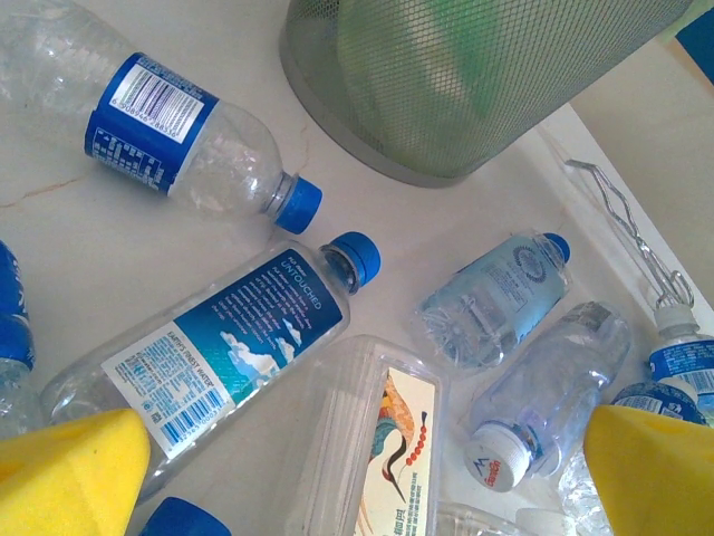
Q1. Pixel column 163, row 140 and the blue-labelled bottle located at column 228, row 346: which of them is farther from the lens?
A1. Pixel column 163, row 140

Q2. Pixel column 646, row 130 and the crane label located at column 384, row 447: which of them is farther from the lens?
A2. Pixel column 646, row 130

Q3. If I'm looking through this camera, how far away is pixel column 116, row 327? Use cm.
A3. 19.8 cm

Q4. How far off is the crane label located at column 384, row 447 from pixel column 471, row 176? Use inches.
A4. 11.7 in

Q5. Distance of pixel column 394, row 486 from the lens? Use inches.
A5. 6.6 in

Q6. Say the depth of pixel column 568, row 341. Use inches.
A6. 11.4 in

